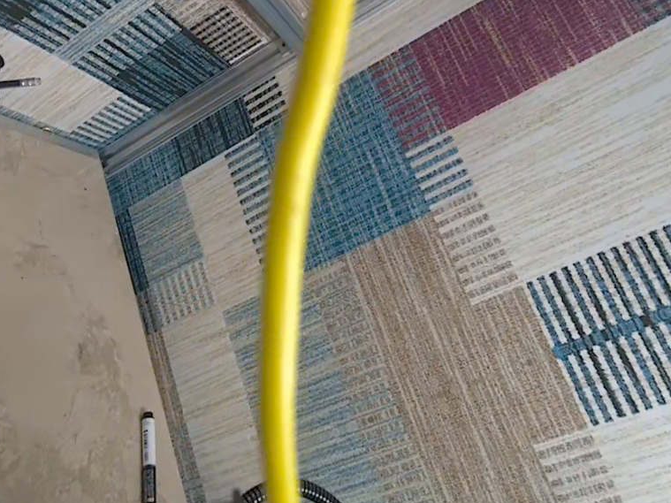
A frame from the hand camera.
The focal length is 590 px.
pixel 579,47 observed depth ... 29.6 in
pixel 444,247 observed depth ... 31.0 in
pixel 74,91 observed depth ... 30.6 in
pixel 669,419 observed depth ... 27.6 in
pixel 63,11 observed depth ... 25.2 in
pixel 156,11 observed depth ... 27.8 in
